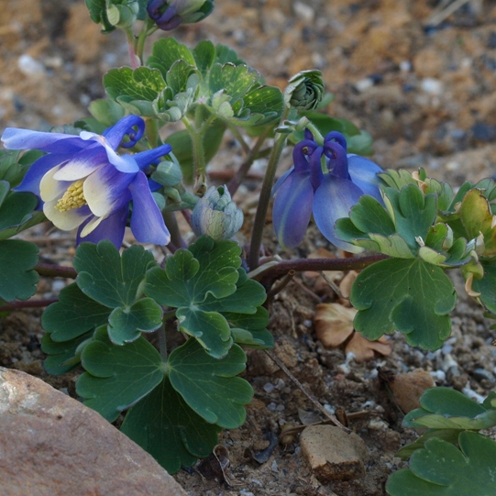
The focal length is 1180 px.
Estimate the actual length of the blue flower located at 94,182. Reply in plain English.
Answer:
Roughly 0.048 metres.
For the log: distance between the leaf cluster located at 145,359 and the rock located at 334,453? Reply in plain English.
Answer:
Best guess: 0.054 metres.
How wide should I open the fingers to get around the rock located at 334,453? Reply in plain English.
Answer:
Maybe 0.018 metres.
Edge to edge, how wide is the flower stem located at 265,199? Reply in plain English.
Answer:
It's about 0.003 metres across.
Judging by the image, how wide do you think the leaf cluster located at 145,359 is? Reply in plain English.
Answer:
I'd put it at 0.058 metres.
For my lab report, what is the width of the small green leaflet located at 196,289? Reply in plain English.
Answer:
About 0.029 metres, judging by the image.
